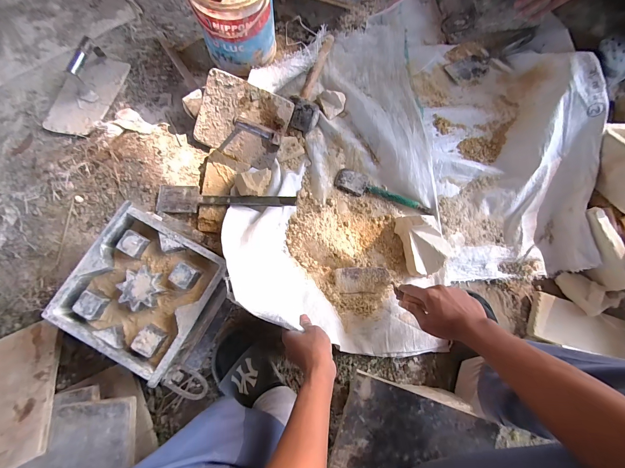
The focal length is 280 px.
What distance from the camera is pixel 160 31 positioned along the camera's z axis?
740mm

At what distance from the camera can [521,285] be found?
2.098 ft

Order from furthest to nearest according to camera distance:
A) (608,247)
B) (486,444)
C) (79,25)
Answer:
(79,25) > (608,247) > (486,444)

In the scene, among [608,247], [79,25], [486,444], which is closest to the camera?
[486,444]

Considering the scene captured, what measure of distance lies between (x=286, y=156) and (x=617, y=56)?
2.631 feet

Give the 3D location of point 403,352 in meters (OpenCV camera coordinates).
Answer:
(0.188, 0.243, 0.570)

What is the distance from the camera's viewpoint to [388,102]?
2.316 ft

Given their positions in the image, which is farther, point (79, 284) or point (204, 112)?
point (204, 112)

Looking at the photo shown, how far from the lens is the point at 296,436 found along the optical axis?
0.337 metres

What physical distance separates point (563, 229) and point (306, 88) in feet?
2.287

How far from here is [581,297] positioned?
23.75 inches

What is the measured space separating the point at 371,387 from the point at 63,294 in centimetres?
54.8

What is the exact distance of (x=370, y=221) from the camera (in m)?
0.661

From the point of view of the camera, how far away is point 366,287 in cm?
60.6

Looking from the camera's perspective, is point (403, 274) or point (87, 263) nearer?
point (87, 263)

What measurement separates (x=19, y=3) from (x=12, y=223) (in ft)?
2.138

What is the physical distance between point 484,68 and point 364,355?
2.597 ft

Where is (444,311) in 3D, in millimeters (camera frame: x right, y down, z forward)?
(223, 130, 468)

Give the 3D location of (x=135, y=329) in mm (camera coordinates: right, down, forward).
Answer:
(-312, 170, 492)

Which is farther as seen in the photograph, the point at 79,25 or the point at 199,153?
the point at 79,25

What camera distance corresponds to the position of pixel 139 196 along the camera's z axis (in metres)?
0.648

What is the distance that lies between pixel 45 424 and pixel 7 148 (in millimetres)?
631

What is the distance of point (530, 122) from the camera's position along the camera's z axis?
2.187 feet
